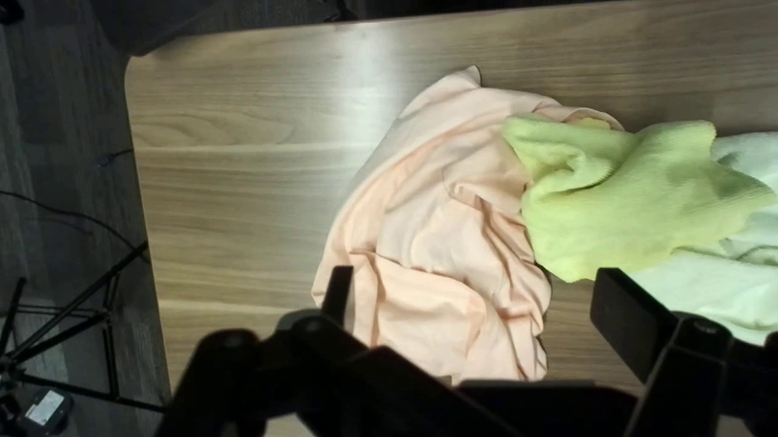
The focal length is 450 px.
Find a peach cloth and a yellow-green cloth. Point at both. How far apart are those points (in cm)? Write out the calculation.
Peach cloth: at (452, 289), depth ~ 37.9 cm
Yellow-green cloth: at (630, 198), depth ~ 30.5 cm
Gap across the image ~ 13.4 cm
Depth gap = 37.9 - 30.5 = 7.4 cm
Straight-line distance = sqrt(gap across the image**2 + depth gap**2) = sqrt(13.4**2 + 7.4**2) = 15.3 cm
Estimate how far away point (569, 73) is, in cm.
37.2
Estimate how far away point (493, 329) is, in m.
0.381
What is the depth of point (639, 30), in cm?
35.6
